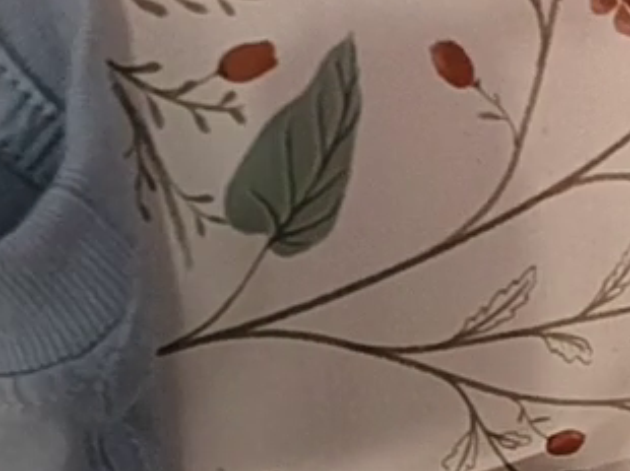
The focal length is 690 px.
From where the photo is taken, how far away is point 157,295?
4.01 inches

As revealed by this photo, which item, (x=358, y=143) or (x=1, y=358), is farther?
(x=358, y=143)

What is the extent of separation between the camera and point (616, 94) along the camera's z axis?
106mm

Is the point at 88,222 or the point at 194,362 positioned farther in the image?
the point at 194,362

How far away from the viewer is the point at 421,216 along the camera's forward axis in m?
0.105

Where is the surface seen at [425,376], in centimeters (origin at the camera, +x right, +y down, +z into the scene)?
(1.8, 2.3, 11.1)

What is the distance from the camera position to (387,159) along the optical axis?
4.04 inches

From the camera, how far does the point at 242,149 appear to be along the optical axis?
9.9 cm

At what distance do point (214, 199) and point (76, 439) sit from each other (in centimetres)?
3.9

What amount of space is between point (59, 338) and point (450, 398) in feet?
0.212

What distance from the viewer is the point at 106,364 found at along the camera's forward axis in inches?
3.30

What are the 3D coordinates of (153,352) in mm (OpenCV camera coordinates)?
(-25, 18, 103)

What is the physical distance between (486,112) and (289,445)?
0.062 meters

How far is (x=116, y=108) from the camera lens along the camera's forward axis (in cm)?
9.5

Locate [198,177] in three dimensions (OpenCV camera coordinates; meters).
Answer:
(-0.017, -0.008, 0.099)

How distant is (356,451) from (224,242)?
42 millimetres

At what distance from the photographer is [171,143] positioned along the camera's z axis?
9.8cm

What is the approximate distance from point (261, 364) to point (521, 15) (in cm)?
6.8

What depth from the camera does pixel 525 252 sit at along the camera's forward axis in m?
0.109

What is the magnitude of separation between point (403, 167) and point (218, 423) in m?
0.050

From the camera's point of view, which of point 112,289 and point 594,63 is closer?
point 112,289
